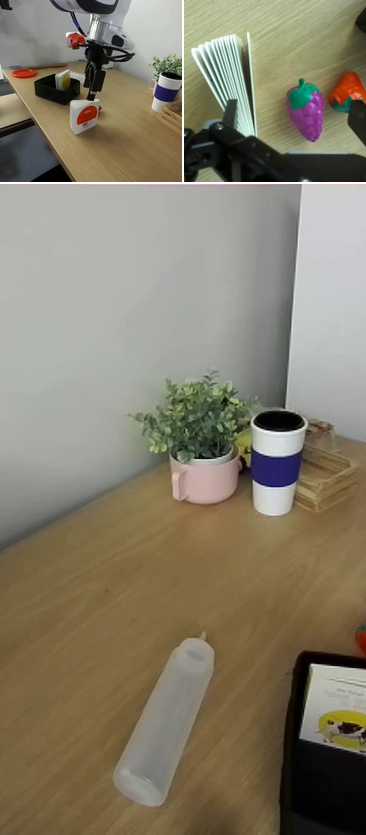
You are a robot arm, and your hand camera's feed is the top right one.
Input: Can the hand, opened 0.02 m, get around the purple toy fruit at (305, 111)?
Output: nope
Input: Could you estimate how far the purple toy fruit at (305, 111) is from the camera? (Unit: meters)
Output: about 0.228 m
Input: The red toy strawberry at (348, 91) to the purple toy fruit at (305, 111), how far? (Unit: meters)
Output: about 0.056 m
